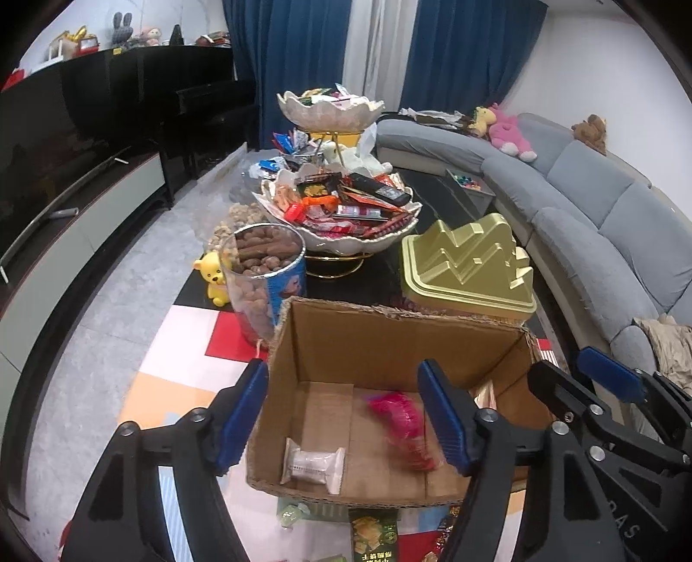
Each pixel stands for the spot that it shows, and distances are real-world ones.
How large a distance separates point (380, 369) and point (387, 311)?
0.295ft

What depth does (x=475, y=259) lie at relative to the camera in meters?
0.297

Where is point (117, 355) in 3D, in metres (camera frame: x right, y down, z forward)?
(-0.821, 0.225, 0.691)

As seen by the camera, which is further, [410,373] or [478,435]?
[410,373]

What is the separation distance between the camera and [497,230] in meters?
0.279

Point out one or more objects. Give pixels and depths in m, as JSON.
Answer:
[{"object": "gold tin", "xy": [464, 270], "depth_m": 0.304}, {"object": "white packet", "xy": [313, 469], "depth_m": 0.217}, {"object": "box", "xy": [328, 341], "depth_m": 0.241}, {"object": "bowl", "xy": [346, 216], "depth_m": 0.385}, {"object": "pink packet", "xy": [399, 421], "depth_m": 0.264}]

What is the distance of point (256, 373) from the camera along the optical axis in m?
0.103

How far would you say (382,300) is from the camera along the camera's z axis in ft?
1.430

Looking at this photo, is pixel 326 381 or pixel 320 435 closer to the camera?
pixel 320 435

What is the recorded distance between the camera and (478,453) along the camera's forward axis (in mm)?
61

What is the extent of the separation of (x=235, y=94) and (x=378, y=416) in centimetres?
230.1

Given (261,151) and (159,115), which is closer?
(159,115)

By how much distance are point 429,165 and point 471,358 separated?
5.610ft

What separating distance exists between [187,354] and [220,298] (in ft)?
0.336

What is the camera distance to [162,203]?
4.364 feet

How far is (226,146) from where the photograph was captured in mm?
1560

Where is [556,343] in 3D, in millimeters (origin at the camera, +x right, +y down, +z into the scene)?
(953, 220, 891)

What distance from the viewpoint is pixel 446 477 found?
23.6 centimetres
